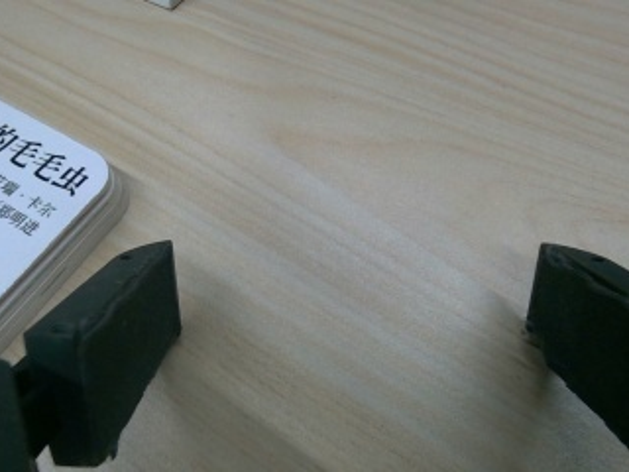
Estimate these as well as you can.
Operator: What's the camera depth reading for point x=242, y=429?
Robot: I'd say 3.5 in.
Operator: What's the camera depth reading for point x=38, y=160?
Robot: That's 4.2 in.
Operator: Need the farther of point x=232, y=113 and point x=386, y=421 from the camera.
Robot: Point x=232, y=113 is the farther one.
